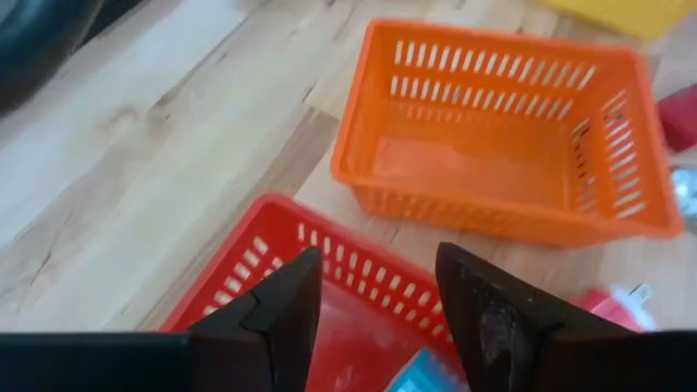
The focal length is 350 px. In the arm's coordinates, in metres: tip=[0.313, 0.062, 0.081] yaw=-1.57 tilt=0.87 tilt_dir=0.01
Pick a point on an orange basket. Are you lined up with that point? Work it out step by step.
Orange basket: pixel (499, 143)
Going straight down, the gripper lands at: (373, 319)
Offset right in the picture ≈ 0.088 m
Offset up in the picture ≈ 0.112 m
Picture right, in the arm's axes = (cos(yaw), sin(yaw)) = (cos(-1.57), sin(-1.57)) = (0.001, -1.000)
Picture up, in the arm's axes = (-sin(yaw), cos(yaw)) = (1.000, 0.001)
Move = offset right × picture right + offset up × picture up = 0.088 × (0.001, -1.000) + 0.112 × (1.000, 0.001) = (0.112, -0.088) m
New position = tip + move = (0.313, 0.062) + (0.112, -0.088) = (0.425, -0.026) m
Length of the move = √(0.112² + (-0.088)²) = 0.142 m
Lined up (within 0.02 m)? 0.142 ≥ 0.02, so no
